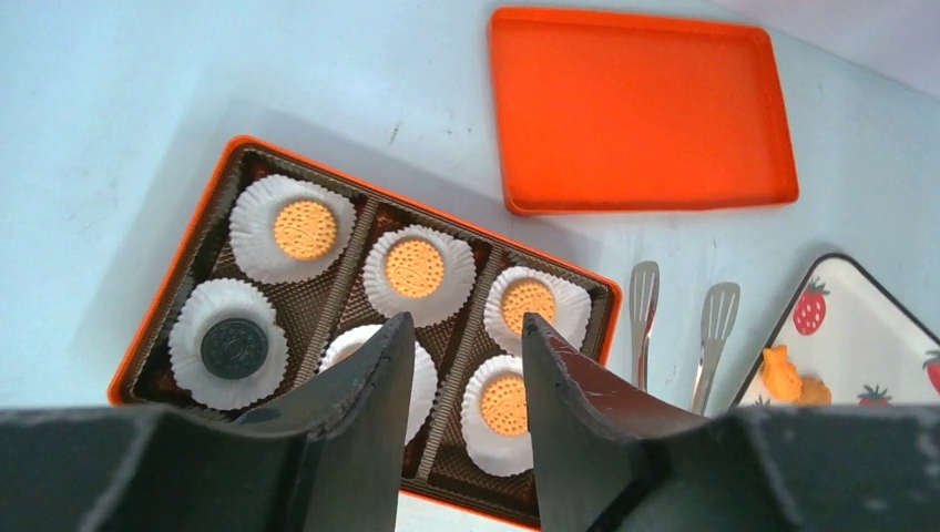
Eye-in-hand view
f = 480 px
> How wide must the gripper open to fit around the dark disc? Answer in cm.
4.6 cm
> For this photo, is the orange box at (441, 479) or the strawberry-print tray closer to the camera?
the orange box
